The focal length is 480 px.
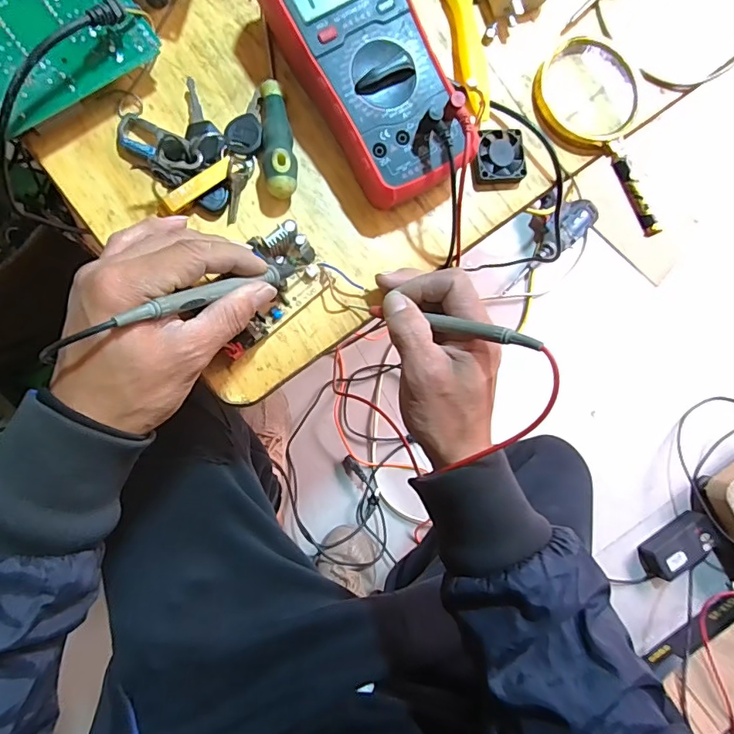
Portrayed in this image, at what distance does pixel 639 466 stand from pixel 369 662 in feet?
2.62

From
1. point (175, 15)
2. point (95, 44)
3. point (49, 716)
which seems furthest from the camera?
point (175, 15)

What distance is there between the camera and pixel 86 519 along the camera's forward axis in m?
0.26

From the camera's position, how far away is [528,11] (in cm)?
39.4

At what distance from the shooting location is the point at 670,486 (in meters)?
0.99

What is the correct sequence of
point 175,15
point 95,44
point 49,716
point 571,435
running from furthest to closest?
point 571,435
point 175,15
point 95,44
point 49,716

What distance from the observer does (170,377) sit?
0.26 meters

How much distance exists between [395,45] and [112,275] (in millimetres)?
244

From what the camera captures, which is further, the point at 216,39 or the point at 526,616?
the point at 216,39

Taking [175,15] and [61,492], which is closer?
[61,492]

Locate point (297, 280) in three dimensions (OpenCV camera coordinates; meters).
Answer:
(-0.050, -0.063, 0.350)

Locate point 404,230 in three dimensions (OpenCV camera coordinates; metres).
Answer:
(0.029, -0.106, 0.372)

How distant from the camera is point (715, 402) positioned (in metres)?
1.01

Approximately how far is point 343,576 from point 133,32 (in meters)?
0.74

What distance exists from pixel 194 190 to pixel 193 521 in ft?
0.83

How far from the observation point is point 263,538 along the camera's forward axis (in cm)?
42.7

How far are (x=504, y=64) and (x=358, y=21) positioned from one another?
0.455 feet

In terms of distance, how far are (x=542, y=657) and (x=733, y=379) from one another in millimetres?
998

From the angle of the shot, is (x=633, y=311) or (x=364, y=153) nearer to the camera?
(x=364, y=153)

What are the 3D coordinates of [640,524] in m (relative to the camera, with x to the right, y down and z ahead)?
(0.565, 0.324, 0.988)

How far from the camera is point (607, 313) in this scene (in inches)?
39.85

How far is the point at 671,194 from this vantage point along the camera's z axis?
1.01 m

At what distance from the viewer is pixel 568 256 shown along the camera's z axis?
3.218 feet
